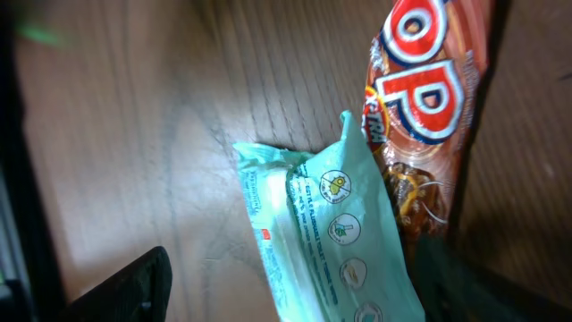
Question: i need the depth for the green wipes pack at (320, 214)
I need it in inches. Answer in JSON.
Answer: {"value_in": 4.5}

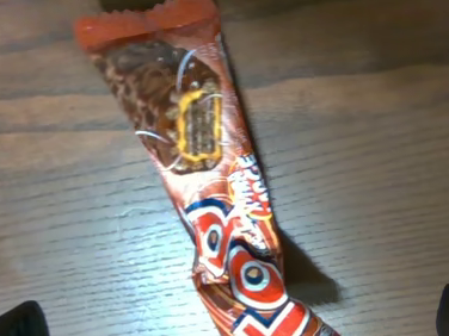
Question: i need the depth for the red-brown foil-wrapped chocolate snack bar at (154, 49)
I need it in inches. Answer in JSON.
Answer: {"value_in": 5.4}

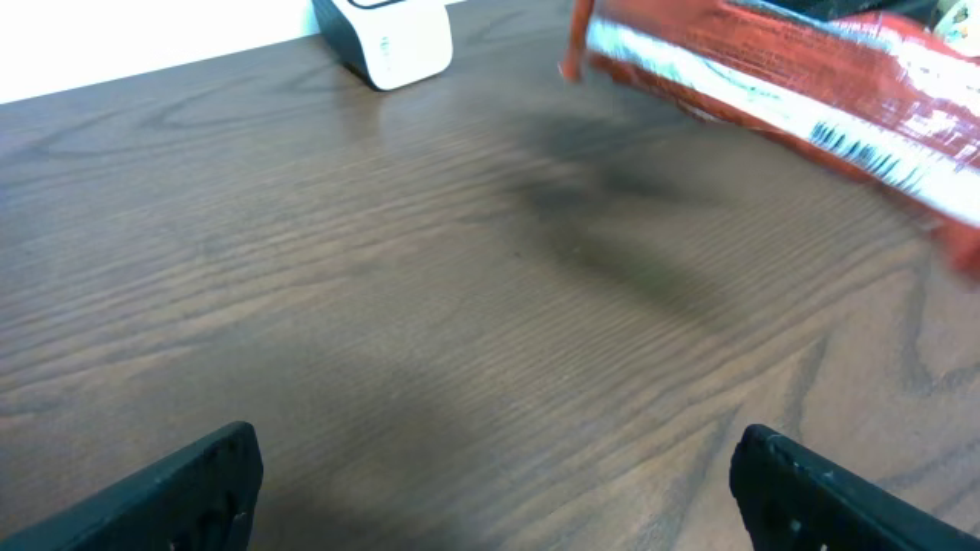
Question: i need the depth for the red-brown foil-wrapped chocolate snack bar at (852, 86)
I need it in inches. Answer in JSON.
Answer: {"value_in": 5.4}

